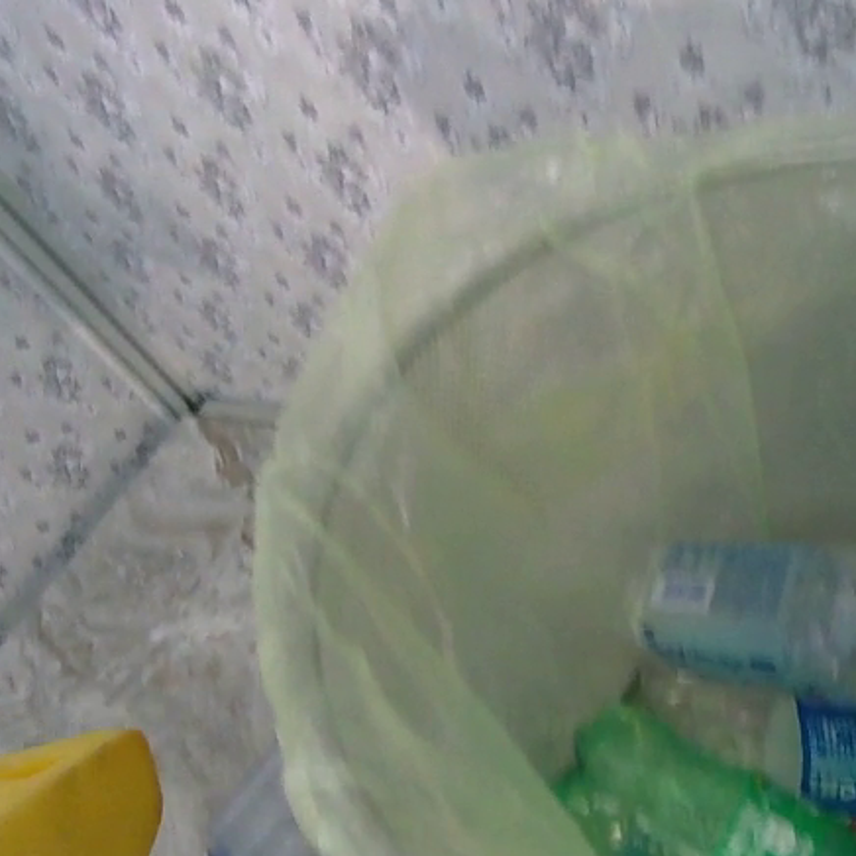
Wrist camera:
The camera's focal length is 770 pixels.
[request] In the image, should the bin located at (597, 352) move up or down to reach the green bottle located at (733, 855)?
[reply] down
[request] From the camera's view, does the green bottle sit to the right or to the left of the bin located at (597, 352)?
[reply] right
